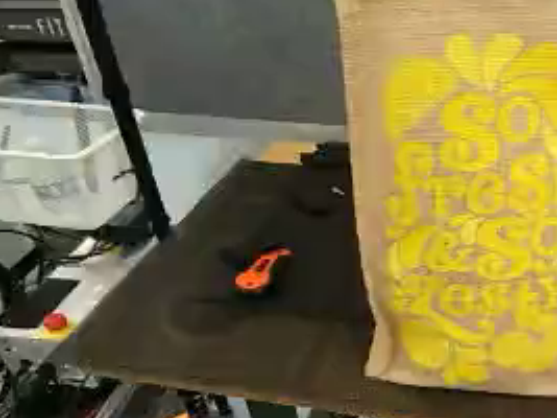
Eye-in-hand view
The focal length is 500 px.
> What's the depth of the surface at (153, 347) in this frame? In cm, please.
56.3 cm.
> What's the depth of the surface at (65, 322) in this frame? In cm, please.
81.6 cm.
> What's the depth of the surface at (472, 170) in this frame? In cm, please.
36.4 cm.
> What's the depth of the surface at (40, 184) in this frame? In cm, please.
88.1 cm.
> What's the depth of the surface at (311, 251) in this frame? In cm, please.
68.5 cm.
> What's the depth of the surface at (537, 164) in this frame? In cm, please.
36.1 cm.
